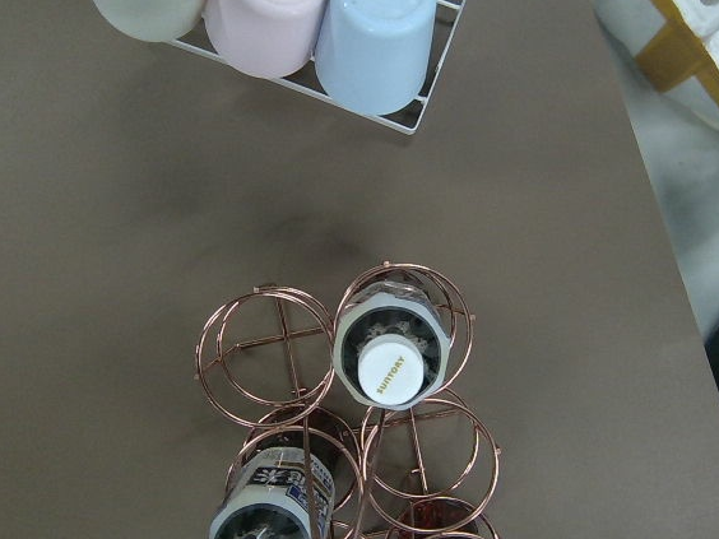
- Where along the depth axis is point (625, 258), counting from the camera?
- 47.8cm
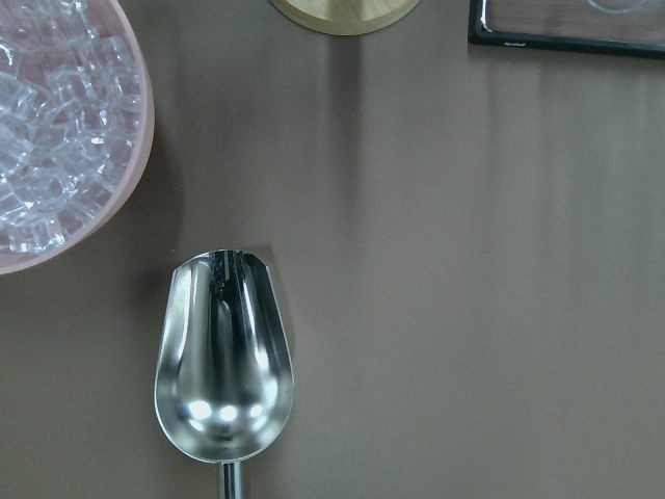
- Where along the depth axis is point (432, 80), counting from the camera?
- 36.8cm
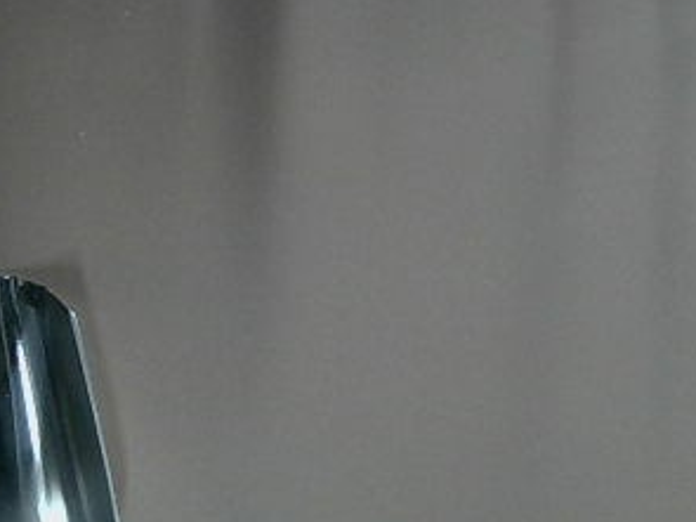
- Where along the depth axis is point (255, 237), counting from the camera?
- 38.7cm
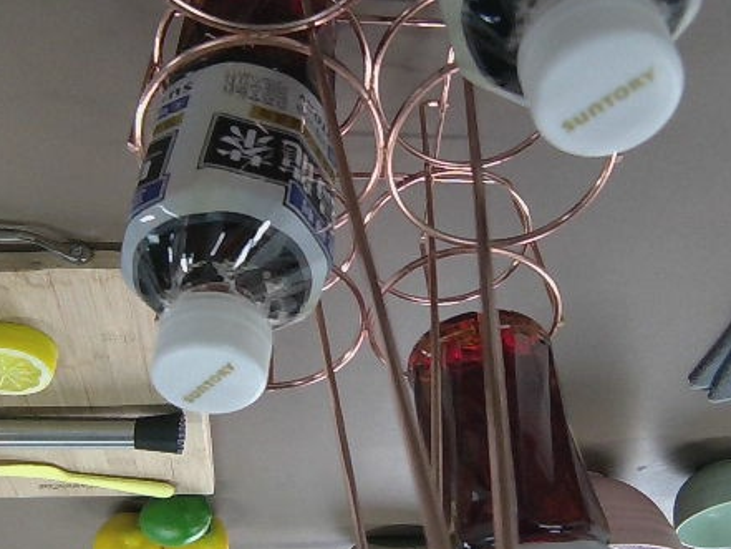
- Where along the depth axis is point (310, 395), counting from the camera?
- 62.8cm
